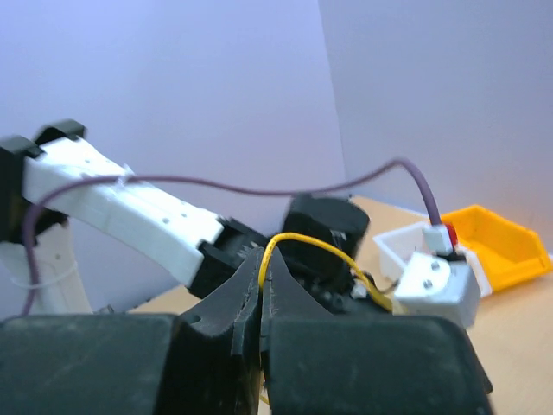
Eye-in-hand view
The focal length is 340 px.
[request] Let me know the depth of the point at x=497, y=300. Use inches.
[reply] 22.3 in
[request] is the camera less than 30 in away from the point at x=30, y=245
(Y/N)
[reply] Y
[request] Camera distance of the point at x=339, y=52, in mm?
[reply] 882 mm
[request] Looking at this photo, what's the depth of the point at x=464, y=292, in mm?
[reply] 212 mm
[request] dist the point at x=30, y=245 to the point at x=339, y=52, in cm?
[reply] 80.9 cm
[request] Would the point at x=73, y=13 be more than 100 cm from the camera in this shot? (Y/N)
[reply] N
